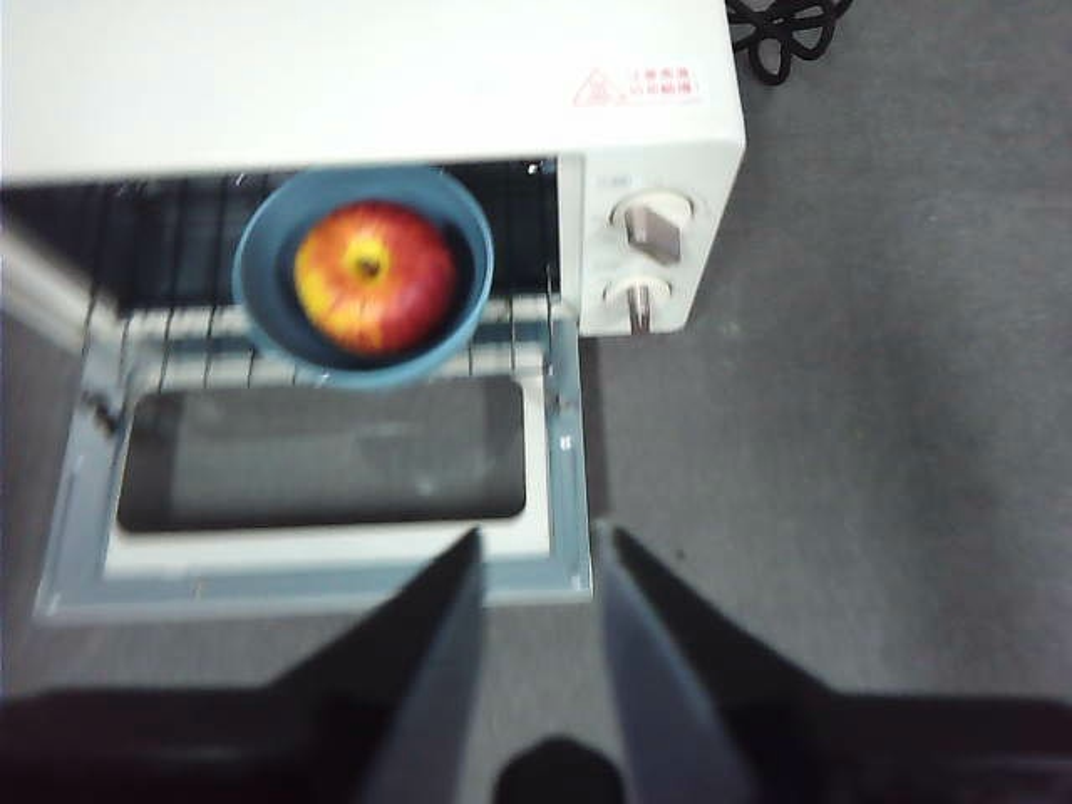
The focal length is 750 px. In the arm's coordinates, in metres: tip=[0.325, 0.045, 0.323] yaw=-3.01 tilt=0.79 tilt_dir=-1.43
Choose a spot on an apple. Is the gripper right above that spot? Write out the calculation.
Apple: at (377, 277)
Where the gripper would land: (546, 674)
Offset right in the picture ≈ -0.080 m
Offset up in the picture ≈ 0.159 m
Picture right, in the arm's axes = (cos(yaw), sin(yaw)) = (cos(-3.01), sin(-3.01)) = (-0.991, -0.131)
Picture up, in the arm's axes = (-sin(yaw), cos(yaw)) = (0.131, -0.991)
Move = offset right × picture right + offset up × picture up = -0.080 × (-0.991, -0.131) + 0.159 × (0.131, -0.991) = (0.100, -0.147) m
Target = tip + move = (0.325, 0.045) + (0.100, -0.147) = (0.425, -0.102) m
Length of the move = √(0.100² + (-0.147)²) = 0.178 m
Lined up (within 0.02 m)? 0.178 ≥ 0.02, so no
